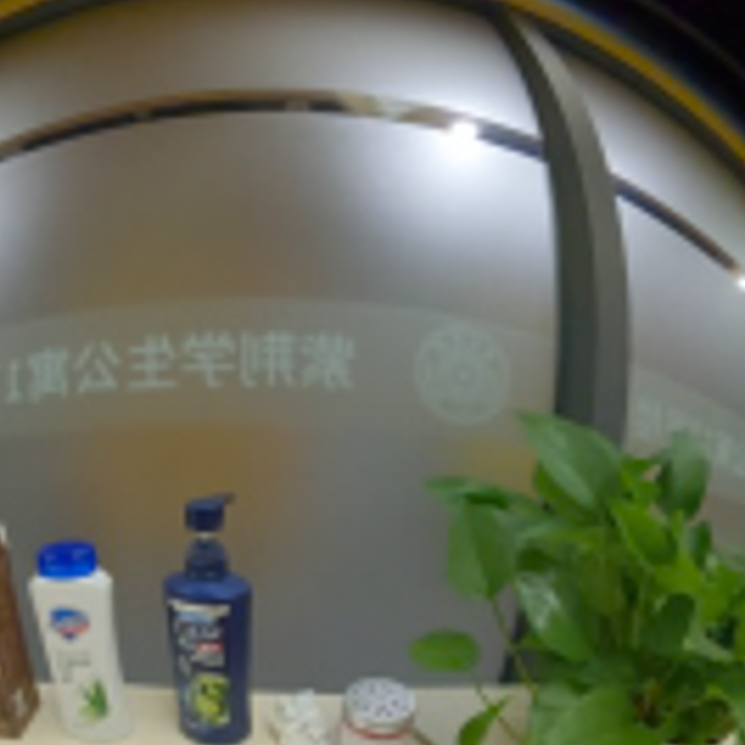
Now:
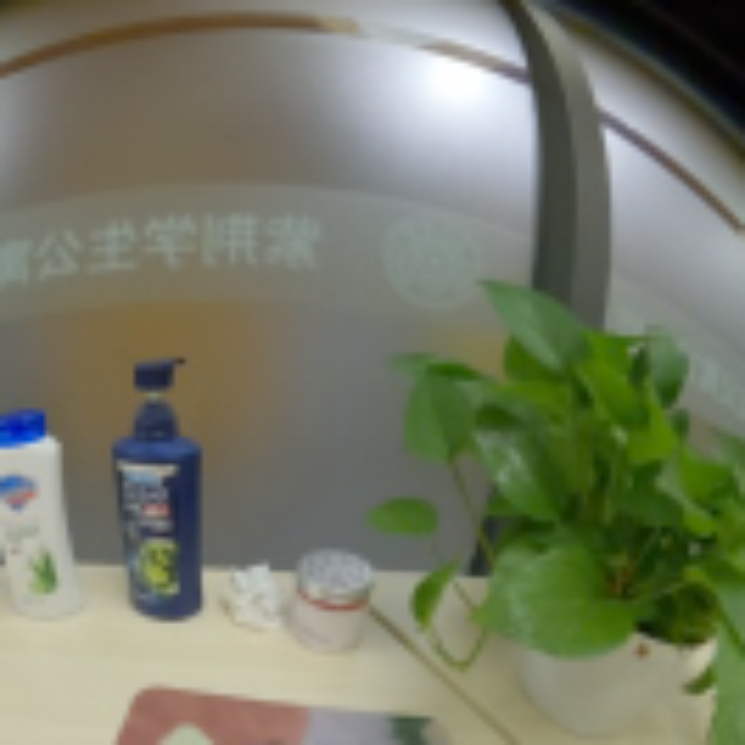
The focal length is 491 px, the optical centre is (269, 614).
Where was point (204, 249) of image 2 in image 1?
[242, 368]
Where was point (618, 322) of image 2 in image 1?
[639, 416]
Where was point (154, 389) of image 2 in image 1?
[205, 529]
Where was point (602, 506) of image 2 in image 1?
[630, 628]
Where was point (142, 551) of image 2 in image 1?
[194, 684]
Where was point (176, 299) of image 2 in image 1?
[216, 422]
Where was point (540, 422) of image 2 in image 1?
[576, 562]
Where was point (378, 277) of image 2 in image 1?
[410, 396]
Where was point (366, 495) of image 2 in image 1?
[403, 613]
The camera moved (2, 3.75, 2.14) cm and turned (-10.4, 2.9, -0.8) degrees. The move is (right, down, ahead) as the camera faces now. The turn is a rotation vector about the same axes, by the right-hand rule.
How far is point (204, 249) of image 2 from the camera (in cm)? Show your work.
Same point in image 1: (242, 368)
Lens distortion: too large to triangulate
Depth by eye ~ 41.8 cm
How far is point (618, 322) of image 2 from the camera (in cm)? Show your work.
Same point in image 1: (639, 416)
Lens distortion: too large to triangulate
Depth by eye ~ 41.6 cm
